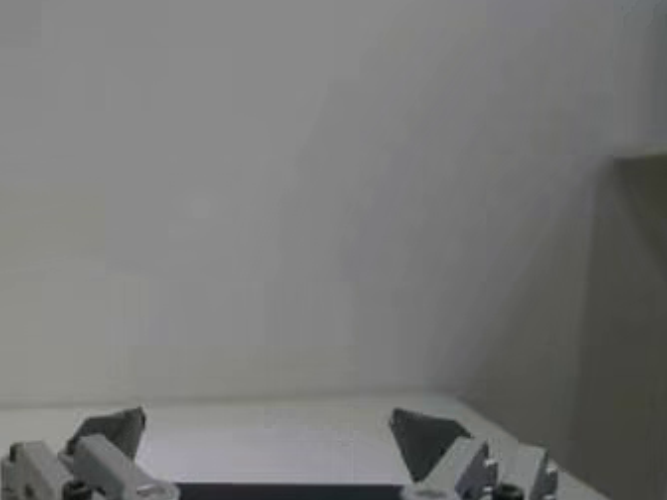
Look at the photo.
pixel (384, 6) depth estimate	28.9 inches.
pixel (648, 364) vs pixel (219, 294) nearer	Pixel (219, 294).
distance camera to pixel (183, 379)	27.5 inches.
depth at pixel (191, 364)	27.6 inches.
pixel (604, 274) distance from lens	32.6 inches.
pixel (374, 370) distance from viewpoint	29.9 inches.
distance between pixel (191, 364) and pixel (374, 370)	8.3 inches.
